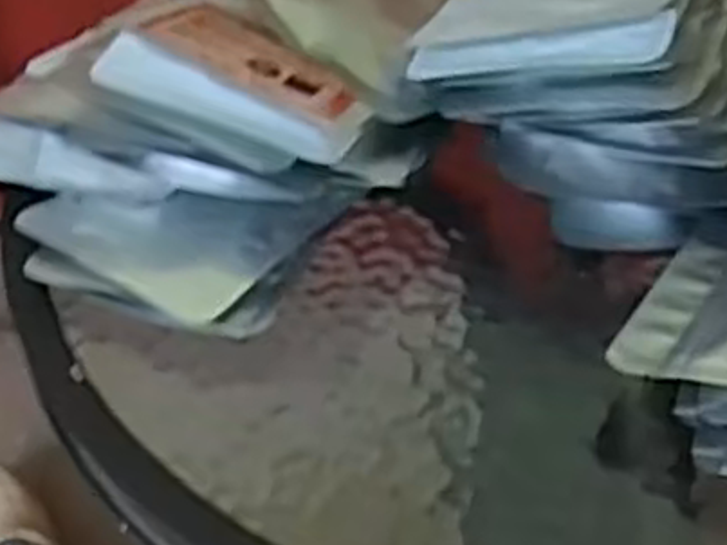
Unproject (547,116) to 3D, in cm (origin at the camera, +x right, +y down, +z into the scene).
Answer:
(8.4, -7.1, 56.4)

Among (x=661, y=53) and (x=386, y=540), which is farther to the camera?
(x=661, y=53)

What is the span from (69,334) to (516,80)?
0.761ft

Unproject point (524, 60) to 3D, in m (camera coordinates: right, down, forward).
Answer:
(0.073, -0.097, 0.563)

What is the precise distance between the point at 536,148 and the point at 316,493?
0.672ft

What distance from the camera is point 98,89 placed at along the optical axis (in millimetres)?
539

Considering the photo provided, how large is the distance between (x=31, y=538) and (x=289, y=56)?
2.491ft

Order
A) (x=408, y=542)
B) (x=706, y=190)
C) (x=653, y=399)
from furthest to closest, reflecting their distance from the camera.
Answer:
(x=706, y=190) → (x=653, y=399) → (x=408, y=542)

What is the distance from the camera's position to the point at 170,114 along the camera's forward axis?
0.53 metres

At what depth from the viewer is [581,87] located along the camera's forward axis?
553 mm

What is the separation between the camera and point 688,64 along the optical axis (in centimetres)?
54.5

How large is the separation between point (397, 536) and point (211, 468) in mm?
77

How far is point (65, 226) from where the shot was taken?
0.55 m

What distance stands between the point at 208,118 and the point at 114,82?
0.148 ft

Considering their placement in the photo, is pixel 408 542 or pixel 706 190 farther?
pixel 706 190

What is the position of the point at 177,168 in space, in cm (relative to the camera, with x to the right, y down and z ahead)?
(-8.4, -4.7, 54.8)

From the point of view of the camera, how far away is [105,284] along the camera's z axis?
0.53 m

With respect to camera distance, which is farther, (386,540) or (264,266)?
(264,266)

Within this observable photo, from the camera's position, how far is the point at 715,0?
58.3cm

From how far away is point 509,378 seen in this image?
0.51 meters

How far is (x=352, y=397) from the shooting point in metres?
0.51

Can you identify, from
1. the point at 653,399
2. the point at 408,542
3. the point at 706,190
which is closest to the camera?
the point at 408,542

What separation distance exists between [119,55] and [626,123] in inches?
8.98
